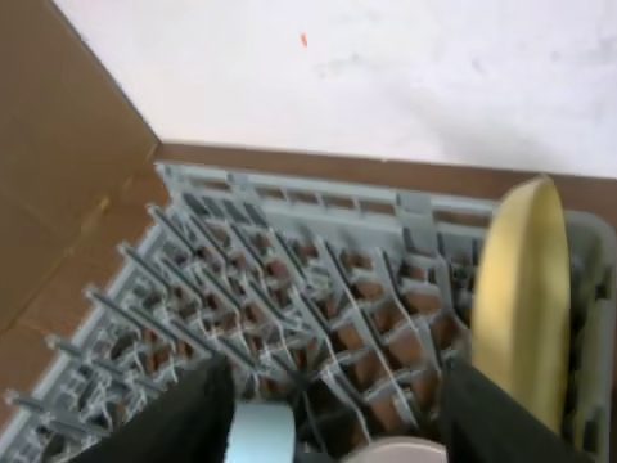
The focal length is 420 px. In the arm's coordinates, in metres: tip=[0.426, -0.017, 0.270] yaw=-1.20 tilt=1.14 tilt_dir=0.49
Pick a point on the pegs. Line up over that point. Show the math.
Pegs: pixel (357, 309)
Spot straight below the gripper: below the picture
Error right in the picture ~ -0.037 m
Error up in the picture ~ 0.156 m
Picture right, in the arm's axes = (cos(yaw), sin(yaw)) = (cos(-1.20), sin(-1.20)) = (0.362, -0.932)
Picture up, in the arm's axes = (-sin(yaw), cos(yaw)) = (0.932, 0.362)
Move = error right * picture right + error up * picture up = -0.037 * (0.362, -0.932) + 0.156 * (0.932, 0.362) = (0.132, 0.091) m
Goal = tip + move = (0.426, -0.017) + (0.132, 0.091) = (0.558, 0.074) m
Length of the move = sqrt(0.132**2 + 0.091**2) = 0.160 m
Lined up already (within 0.02 m)? 0.160 >= 0.02, so no
